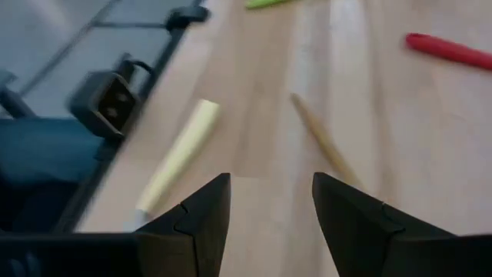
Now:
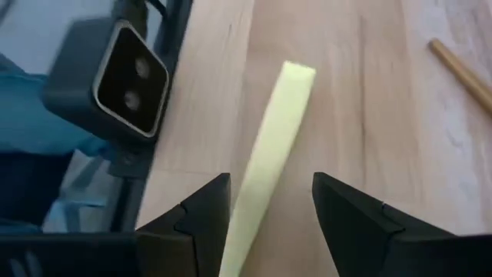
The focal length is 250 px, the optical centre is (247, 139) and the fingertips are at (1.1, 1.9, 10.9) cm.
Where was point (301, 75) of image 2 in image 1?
[209, 107]
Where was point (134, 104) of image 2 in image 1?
[114, 114]
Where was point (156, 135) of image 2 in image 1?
[123, 135]
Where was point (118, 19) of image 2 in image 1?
[113, 72]
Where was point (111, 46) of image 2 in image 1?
[108, 84]
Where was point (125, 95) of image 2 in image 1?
[109, 108]
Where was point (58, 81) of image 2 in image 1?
[78, 97]
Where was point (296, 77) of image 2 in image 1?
[206, 108]
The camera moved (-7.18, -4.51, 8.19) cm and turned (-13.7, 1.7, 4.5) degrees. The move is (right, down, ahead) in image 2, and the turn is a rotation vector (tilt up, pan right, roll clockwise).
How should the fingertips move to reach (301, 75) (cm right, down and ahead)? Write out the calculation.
Same point in image 1: (209, 107)
Lens distortion: small
Corrected for the turn = (209, 107) rotated by (13.7, -1.7, -4.5) degrees = (194, 46)
Parallax in x = 194 - 301 = -107 px
Pixels from centre = 194 - 247 = -53 px
Depth = (focal length * move right - pixels from centre * move ahead) / parallax = (250 * (-7.18) - (-53) * 8.19) / (-107) = (-1795 - (-434.07)) / (-107) = -1360.93 / (-107) = 12.7 cm
Right of the camera = (x - centre x) * depth / focal length = (301 - 247) * 12.7 / 250 = 2.7 cm
Down from the camera = (y - centre y) * depth / focal length = (75 - 139) * 12.7 / 250 = -3.3 cm
Offset = (right, down, depth) - fingertips = (2.7, -3.3, 12.7) - (1.1, 1.9, 10.9) = (1.6, -5.2, 1.8) cm
Would the fingertips close on that exact spot? no
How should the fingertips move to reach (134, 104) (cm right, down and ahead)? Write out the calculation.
Same point in image 1: (114, 114)
Lens distortion: small
Corrected for the turn = (114, 114) rotated by (13.7, -1.7, -4.5) degrees = (93, 62)
Parallax in y = 62 - 104 = -42 px
Pixels from centre = 62 - 139 = -77 px
Depth = (focal length * move down - pixels from centre * move ahead) / parallax = (250 * (-4.51) - (-77) * 8.19) / (-42) = (-1127.5 - (-630.63)) / (-42) = -496.87 / (-42) = 11.8 cm
Right of the camera = (x - centre x) * depth / focal length = (134 - 247) * 11.8 / 250 = -5.3 cm
Down from the camera = (y - centre y) * depth / focal length = (104 - 139) * 11.8 / 250 = -1.7 cm
Offset = (right, down, depth) - fingertips = (-5.3, -1.7, 11.8) - (1.1, 1.9, 10.9) = (-6.4, -3.6, 0.9) cm
Would the fingertips close on that exact spot? no
